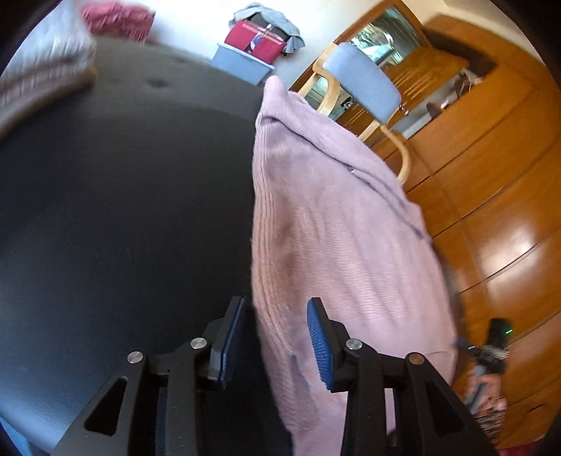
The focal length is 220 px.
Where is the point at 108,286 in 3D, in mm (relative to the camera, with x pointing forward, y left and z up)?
(89, 91, -23)

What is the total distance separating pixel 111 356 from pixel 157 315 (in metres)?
0.04

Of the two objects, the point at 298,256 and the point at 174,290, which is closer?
the point at 174,290

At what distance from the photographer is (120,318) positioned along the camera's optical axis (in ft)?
0.28

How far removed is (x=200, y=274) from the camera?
4.94 inches

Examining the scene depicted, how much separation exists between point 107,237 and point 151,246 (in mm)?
30

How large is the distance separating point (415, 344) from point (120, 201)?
330 mm

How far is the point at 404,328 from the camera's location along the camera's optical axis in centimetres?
20.7

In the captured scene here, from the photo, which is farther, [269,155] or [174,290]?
[269,155]

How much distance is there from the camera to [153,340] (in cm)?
9.2

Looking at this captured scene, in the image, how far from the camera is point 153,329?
0.09 meters

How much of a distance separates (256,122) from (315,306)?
243 mm

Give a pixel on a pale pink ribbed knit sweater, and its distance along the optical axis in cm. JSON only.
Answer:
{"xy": [337, 224], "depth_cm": 22.0}

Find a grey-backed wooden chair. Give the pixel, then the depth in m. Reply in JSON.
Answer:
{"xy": [365, 84], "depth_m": 0.763}

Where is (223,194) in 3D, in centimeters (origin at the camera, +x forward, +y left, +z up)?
(16.5, 4.2, 4.0)

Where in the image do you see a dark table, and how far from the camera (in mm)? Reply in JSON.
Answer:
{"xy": [123, 210], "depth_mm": 111}

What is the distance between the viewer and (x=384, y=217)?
1.028 feet

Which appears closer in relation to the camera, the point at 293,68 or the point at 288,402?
the point at 288,402

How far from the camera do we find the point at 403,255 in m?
0.30

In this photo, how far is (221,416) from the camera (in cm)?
8.7
